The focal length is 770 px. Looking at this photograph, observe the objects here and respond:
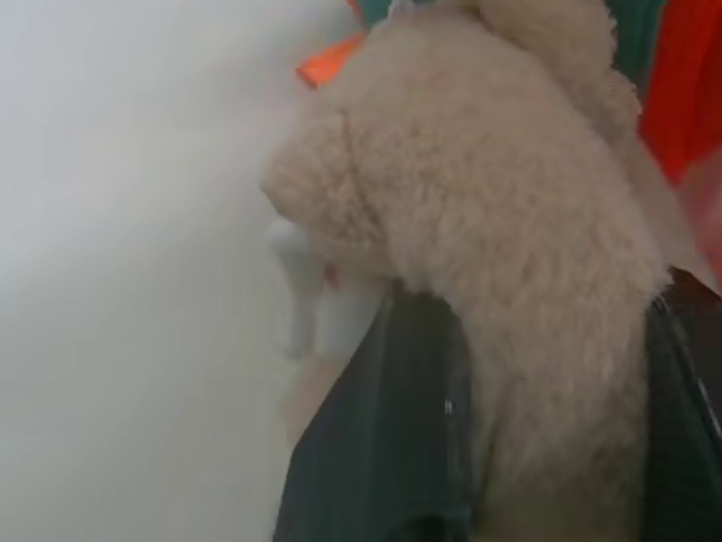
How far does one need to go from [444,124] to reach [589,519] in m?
0.04

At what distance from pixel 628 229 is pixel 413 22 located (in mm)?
40

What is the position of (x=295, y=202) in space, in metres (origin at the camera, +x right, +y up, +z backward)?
(-0.007, 0.008, -0.089)

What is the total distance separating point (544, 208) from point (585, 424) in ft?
0.07

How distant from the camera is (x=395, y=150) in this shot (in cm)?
8.3

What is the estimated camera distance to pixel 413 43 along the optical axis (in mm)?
92

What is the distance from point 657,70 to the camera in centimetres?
13.2

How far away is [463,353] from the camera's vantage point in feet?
0.23

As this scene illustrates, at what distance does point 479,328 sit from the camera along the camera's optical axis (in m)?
0.07

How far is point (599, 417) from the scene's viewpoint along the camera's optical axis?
2.78 inches

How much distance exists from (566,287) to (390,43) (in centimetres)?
4.1

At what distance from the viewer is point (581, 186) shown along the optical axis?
0.08 m

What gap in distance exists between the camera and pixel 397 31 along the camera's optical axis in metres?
0.10

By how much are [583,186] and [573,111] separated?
1.7cm

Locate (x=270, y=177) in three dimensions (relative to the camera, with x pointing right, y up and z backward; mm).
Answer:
(-11, 11, -92)

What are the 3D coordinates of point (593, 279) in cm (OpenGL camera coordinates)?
(2.3, -0.1, -7.3)

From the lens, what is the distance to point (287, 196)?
90mm
